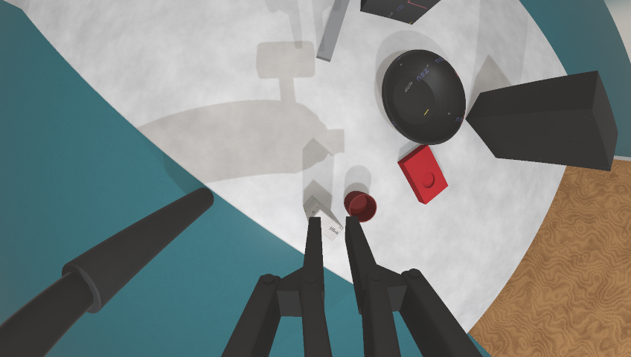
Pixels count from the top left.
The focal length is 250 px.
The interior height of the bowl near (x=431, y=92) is 3.2 centimetres.
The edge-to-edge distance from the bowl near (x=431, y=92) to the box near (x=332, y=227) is 11.3 centimetres.
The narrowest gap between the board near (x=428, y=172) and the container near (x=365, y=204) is 5.4 centimetres.
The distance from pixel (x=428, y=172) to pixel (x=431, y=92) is 10.2 centimetres.
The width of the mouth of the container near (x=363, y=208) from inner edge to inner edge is 2.9 centimetres.
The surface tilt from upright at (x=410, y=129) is 56 deg.
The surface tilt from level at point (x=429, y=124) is 29 deg.
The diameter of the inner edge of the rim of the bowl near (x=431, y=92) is 10.8 centimetres.
